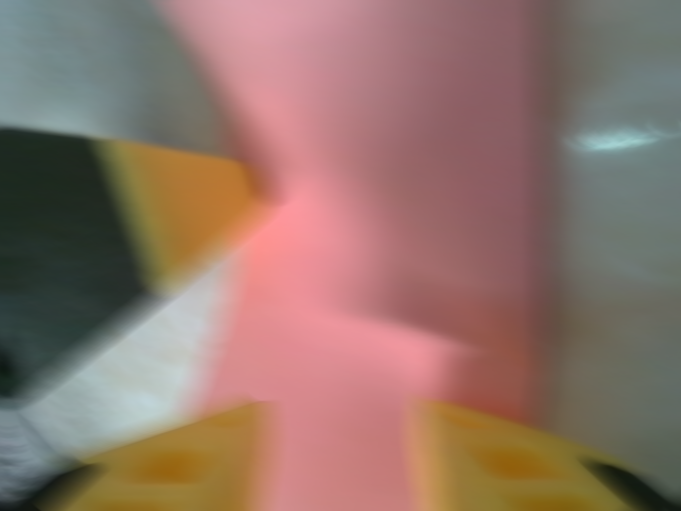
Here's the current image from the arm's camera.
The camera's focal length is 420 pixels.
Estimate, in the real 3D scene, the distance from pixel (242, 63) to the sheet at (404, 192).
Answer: 0.058 m
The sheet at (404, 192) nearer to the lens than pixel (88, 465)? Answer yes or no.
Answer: no
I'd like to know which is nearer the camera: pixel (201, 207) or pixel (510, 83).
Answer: pixel (510, 83)
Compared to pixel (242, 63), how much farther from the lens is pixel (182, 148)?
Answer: 0.029 m
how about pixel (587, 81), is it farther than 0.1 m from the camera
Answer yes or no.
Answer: no
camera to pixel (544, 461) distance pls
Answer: 0.066 m
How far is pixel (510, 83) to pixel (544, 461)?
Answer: 0.062 m
